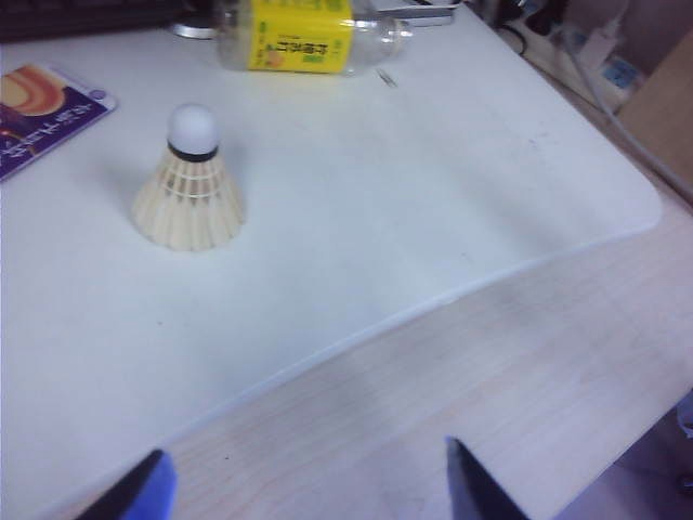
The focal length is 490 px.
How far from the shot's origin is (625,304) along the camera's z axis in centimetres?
46.5

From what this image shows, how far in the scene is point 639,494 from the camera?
1164 mm

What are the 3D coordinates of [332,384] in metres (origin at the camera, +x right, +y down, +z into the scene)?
(-0.016, 0.085, 0.341)

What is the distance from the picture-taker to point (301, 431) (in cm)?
31.7

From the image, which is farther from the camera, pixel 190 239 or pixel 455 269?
pixel 455 269

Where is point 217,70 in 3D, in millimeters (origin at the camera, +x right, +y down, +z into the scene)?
(-114, -157, 408)

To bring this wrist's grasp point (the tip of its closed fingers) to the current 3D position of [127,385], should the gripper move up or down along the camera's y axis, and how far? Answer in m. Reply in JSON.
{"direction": "down", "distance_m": 0.025}

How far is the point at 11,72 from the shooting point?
1.118ft

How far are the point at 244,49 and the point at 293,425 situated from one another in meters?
0.29

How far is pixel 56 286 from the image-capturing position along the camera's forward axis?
0.885 ft

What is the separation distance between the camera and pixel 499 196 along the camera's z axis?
1.356 feet

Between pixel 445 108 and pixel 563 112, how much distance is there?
0.14 meters

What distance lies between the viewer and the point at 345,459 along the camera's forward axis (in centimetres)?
31.4

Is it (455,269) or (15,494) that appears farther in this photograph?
(455,269)

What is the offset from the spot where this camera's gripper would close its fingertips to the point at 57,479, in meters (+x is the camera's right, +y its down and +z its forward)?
(-0.124, 0.060, 0.125)

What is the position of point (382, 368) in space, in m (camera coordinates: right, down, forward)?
(0.020, 0.078, 0.357)

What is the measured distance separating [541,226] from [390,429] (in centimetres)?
20.6

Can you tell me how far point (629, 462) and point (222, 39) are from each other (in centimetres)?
130.4

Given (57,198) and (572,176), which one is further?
(572,176)

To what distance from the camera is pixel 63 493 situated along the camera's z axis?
8.59 inches

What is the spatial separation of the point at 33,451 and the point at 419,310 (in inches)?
8.81

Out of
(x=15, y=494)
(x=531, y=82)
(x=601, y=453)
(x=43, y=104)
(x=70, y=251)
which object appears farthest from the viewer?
(x=531, y=82)

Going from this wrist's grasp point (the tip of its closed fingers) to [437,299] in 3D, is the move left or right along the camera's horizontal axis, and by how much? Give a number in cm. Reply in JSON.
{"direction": "right", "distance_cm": 6.6}

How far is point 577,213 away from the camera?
429 mm

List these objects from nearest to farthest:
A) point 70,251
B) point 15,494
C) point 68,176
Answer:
point 15,494 < point 70,251 < point 68,176

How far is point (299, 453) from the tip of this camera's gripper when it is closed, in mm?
231

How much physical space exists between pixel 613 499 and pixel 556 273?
0.95 metres
